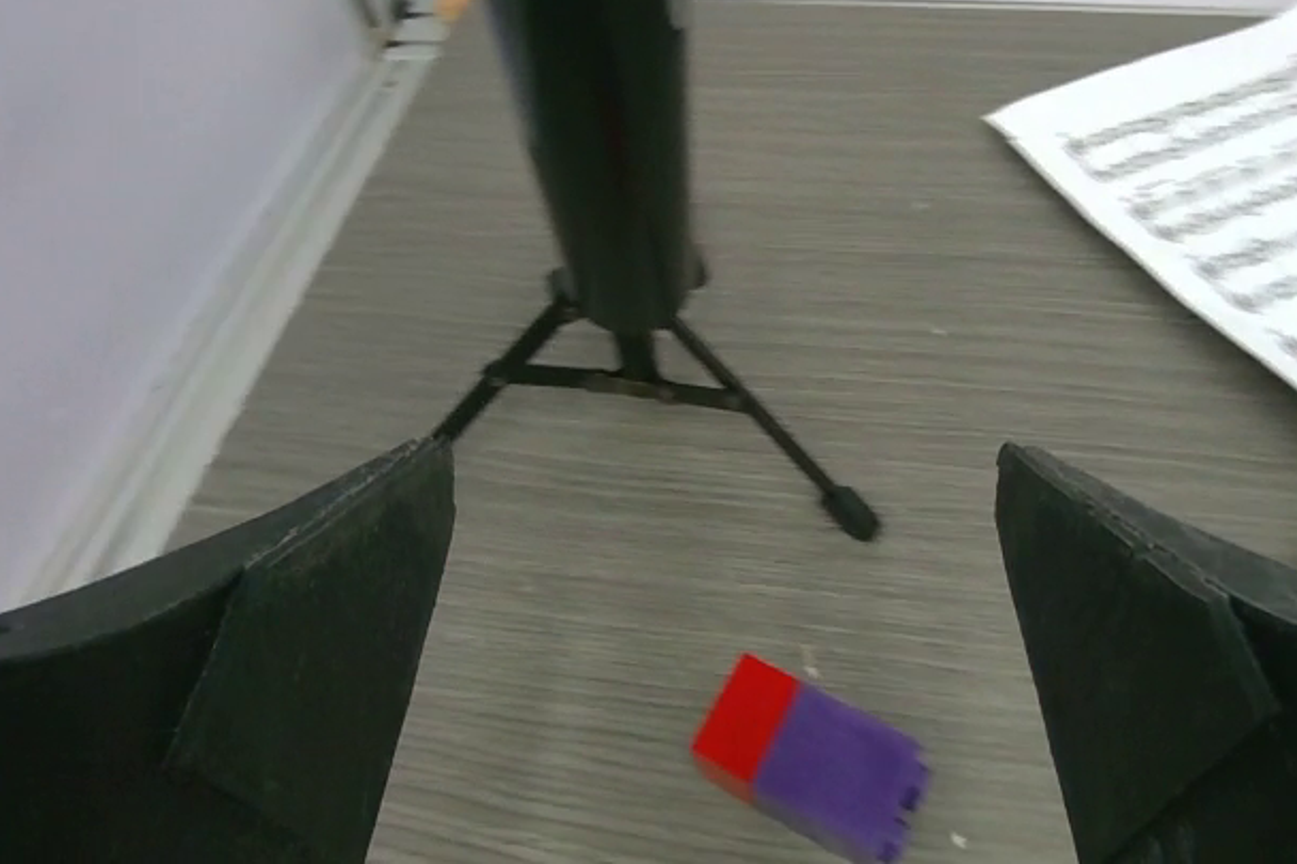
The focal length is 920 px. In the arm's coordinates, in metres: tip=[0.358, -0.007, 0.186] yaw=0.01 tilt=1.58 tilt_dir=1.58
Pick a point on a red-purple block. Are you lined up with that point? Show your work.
Red-purple block: at (813, 758)
Going straight down, the gripper lands at: (762, 741)
Offset right in the picture ≈ 0.014 m
Offset up in the picture ≈ -0.005 m
Picture right, in the arm's axes = (cos(yaw), sin(yaw)) = (cos(0.01), sin(0.01)) = (1.000, 0.010)
Picture up, in the arm's axes = (-sin(yaw), cos(yaw)) = (-0.010, 1.000)
Move = offset right × picture right + offset up × picture up = 0.014 × (1.000, 0.010) + (-0.005) × (-0.010, 1.000) = (0.014, -0.005) m
New position = tip + move = (0.358, -0.007) + (0.014, -0.005) = (0.372, -0.012) m
Distance to move = √(0.014² + (-0.005)²) = 0.015 m
Lined up (within 0.02 m)? 0.015 < 0.02, so yes
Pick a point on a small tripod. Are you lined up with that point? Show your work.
Small tripod: at (604, 118)
Going straight down, the gripper lands at: (762, 741)
Offset right in the picture ≈ -0.021 m
Offset up in the picture ≈ 0.064 m
Picture right, in the arm's axes = (cos(yaw), sin(yaw)) = (cos(0.01), sin(0.01)) = (1.000, 0.010)
Picture up, in the arm's axes = (-sin(yaw), cos(yaw)) = (-0.010, 1.000)
Move = offset right × picture right + offset up × picture up = -0.021 × (1.000, 0.010) + 0.064 × (-0.010, 1.000) = (-0.022, 0.064) m
New position = tip + move = (0.358, -0.007) + (-0.022, 0.064) = (0.336, 0.057) m
Distance to move = √((-0.022)² + 0.064²) = 0.068 m
Lined up (within 0.02 m)? 0.068 ≥ 0.02, so no
